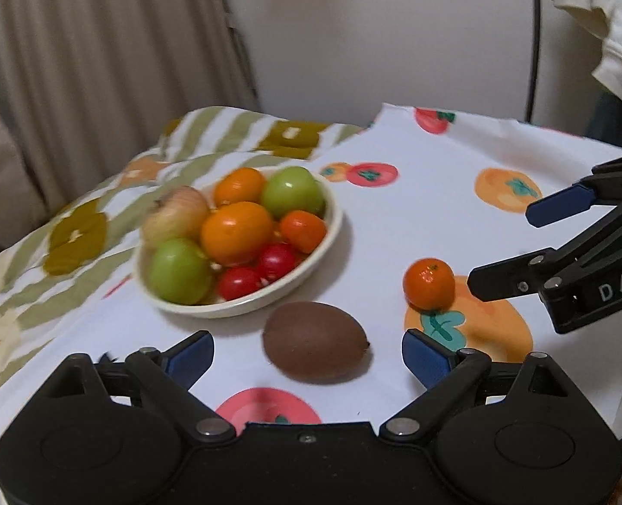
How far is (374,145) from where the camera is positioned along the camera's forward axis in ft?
1.384

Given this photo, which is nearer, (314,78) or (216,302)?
(216,302)

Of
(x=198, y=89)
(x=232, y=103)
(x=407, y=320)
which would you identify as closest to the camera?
(x=407, y=320)

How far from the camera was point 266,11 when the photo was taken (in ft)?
3.245

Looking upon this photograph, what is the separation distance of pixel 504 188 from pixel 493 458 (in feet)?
1.098

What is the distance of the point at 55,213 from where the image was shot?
917 mm

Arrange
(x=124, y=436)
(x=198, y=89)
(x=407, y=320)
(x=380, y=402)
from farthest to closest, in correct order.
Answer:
1. (x=198, y=89)
2. (x=407, y=320)
3. (x=380, y=402)
4. (x=124, y=436)

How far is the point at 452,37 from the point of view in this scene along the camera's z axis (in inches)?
25.56

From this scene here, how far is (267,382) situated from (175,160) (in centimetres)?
102.2

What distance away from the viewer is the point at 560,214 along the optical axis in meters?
0.173

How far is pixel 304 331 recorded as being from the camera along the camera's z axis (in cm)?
18.3

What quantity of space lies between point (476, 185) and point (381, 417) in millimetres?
267

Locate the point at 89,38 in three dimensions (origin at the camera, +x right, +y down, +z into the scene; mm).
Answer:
(-827, -814, 784)

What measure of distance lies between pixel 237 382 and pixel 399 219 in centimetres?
20.1

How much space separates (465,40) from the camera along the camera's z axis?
2.067ft

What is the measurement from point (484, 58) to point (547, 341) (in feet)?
2.555

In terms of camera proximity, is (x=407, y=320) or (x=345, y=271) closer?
(x=407, y=320)

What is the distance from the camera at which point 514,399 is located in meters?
0.062

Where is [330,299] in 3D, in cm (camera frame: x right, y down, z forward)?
(1.5, 3.6, 23.9)

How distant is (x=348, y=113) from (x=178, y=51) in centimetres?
77.2

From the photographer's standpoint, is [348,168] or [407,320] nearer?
[407,320]

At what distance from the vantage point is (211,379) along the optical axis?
8.04 inches

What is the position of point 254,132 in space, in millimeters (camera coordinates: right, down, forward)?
(-182, -388, 975)
